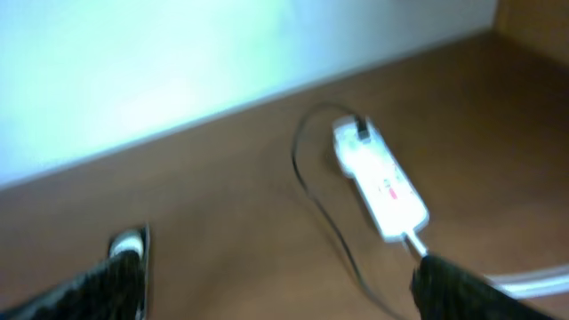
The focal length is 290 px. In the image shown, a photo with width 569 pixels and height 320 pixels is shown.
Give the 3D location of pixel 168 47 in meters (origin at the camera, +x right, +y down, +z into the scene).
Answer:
(-0.219, -0.215, 0.554)

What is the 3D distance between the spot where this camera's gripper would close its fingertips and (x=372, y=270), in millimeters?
297

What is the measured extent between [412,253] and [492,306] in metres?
0.32

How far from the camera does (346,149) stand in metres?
0.42

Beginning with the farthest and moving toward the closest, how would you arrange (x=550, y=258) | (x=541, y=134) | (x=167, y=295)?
(x=541, y=134) → (x=167, y=295) → (x=550, y=258)

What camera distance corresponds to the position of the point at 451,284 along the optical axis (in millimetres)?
76

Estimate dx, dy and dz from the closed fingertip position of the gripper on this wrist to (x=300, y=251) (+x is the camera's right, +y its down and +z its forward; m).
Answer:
(0.025, 0.090, 0.296)

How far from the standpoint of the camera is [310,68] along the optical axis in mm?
641

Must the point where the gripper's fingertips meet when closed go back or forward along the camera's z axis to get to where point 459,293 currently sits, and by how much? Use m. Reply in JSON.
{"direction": "back", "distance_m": 0.022}

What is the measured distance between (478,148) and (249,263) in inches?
14.94

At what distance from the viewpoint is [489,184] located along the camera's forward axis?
39.0cm

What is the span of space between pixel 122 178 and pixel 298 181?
375mm

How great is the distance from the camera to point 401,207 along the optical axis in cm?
37.0

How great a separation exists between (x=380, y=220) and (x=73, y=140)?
67.4 cm

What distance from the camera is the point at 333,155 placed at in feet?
1.62

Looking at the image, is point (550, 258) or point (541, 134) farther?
point (541, 134)

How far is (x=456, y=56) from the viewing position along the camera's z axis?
1.968 feet

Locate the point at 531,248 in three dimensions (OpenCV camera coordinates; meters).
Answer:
(0.284, 0.102, 0.326)

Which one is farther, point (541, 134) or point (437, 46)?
point (437, 46)

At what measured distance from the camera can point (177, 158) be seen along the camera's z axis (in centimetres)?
59.1

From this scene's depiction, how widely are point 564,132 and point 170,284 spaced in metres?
0.61

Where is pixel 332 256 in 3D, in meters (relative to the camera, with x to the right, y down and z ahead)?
(0.066, 0.127, 0.375)

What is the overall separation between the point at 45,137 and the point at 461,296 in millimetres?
800

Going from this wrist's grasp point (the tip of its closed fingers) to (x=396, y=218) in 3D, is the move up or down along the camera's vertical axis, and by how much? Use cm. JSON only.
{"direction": "down", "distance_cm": 4.0}

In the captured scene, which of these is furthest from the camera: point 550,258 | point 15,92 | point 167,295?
point 15,92

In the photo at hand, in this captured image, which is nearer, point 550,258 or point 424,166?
point 550,258

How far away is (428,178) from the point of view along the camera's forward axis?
1.376 ft
